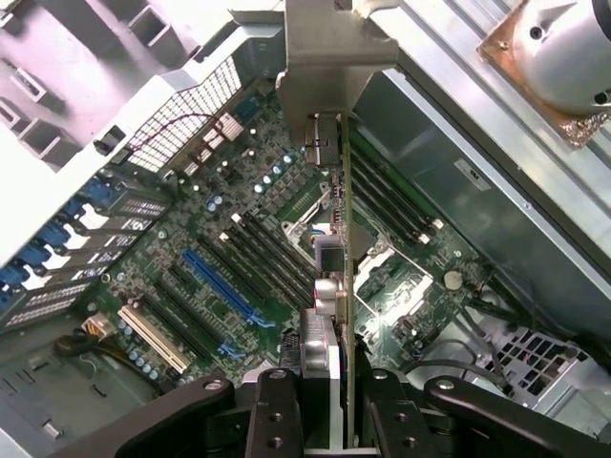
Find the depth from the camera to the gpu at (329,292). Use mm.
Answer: Around 137 millimeters
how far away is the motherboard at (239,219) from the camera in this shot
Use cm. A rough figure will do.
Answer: Around 36 centimeters
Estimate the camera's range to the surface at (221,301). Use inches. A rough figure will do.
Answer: Around 15 inches
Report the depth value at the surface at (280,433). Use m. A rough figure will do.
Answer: Around 0.08 meters
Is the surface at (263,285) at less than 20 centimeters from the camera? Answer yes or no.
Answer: No
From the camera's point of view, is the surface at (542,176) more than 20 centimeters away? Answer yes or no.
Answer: Yes
